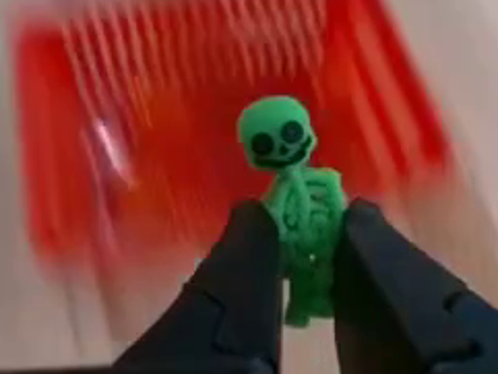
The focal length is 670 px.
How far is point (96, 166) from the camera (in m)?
0.300
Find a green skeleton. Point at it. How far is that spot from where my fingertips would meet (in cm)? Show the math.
Where the fingertips would meet: pixel (321, 231), depth ~ 10.9 cm
Green skeleton: pixel (292, 193), depth ~ 10.3 cm
Ahead = object depth - fingertip depth = 10.3 - 10.9 = -0.6 cm
Right of the fingertips ~ -0.5 cm
Down from the fingertips ~ -0.7 cm
Straight-line distance = sqrt(ahead**2 + right**2 + down**2) = sqrt((-0.6)**2 + (-0.5)**2 + (-0.7)**2) = 1.0 cm
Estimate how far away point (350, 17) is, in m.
0.302
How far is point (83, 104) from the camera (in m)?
0.306
